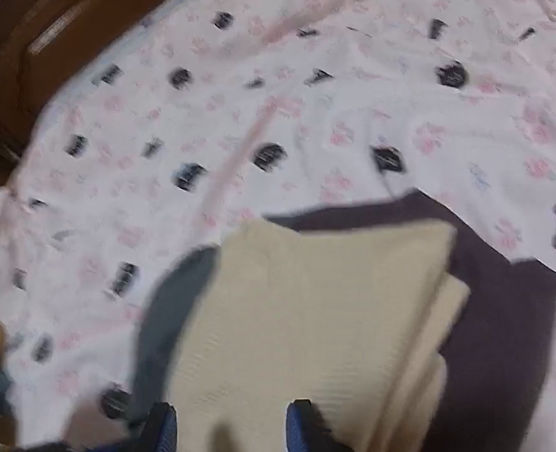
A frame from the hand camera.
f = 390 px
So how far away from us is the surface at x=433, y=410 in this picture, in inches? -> I'd say 4.5 in.
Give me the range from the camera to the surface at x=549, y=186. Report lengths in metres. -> Maybe 0.210 m.
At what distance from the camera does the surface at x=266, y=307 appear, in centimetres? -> About 15.4 cm.
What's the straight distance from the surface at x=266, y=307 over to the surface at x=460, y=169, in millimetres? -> About 177 mm apart.
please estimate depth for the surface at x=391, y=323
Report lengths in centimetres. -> 12.0 cm or so.
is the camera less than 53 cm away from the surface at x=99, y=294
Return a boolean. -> True
